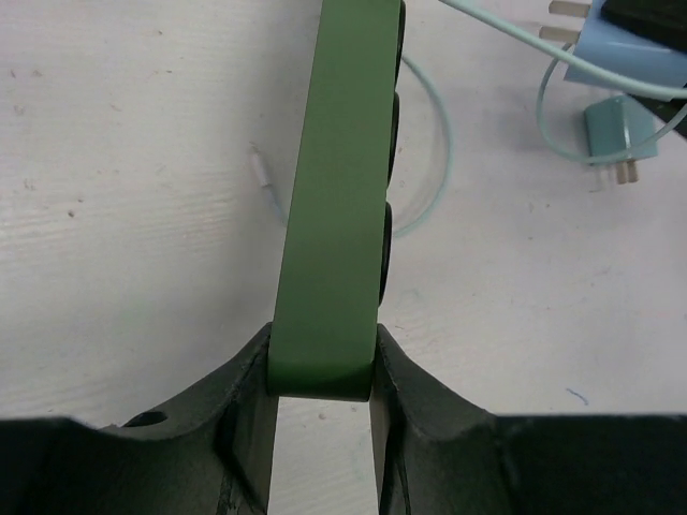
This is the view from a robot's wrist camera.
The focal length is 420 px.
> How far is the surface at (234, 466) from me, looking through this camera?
8.0 cm
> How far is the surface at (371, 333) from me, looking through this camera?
11.3 cm
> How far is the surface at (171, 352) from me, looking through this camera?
18.5 cm
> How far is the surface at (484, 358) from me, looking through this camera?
25.4 cm
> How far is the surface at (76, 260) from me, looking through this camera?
17.2 cm
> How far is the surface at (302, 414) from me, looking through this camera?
20.8 cm
